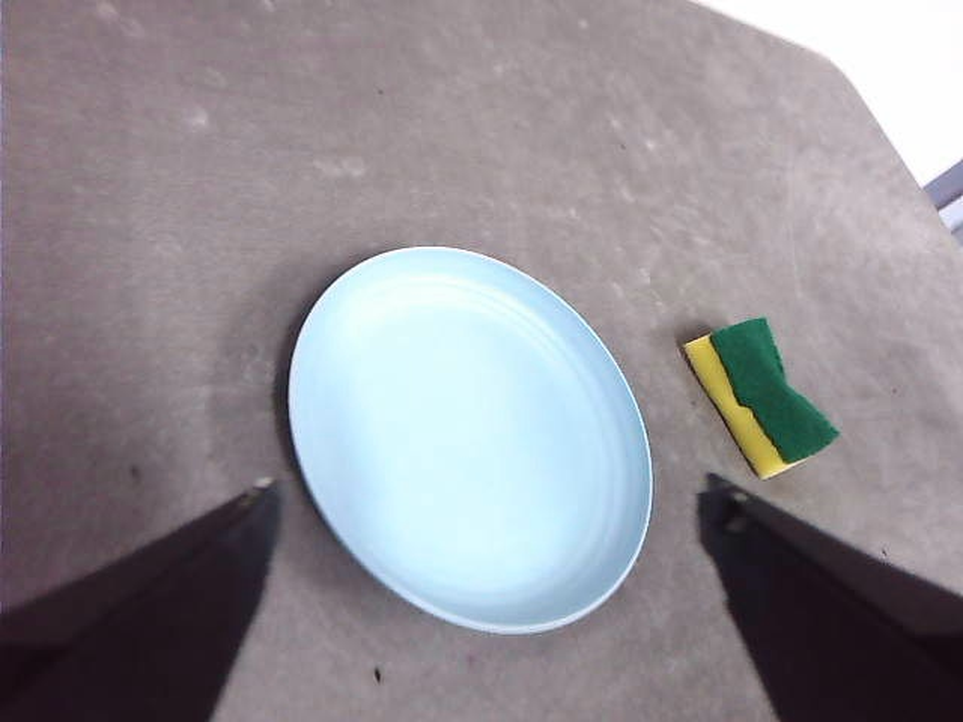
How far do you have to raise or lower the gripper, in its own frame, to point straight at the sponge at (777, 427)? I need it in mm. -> down: 124 mm
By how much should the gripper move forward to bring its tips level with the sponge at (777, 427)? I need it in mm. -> 287 mm
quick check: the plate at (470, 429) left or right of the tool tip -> left
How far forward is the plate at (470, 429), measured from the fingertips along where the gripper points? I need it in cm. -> 20.5 cm
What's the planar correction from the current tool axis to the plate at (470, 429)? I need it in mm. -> left: 12 mm, down: 86 mm
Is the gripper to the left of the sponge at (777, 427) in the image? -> yes
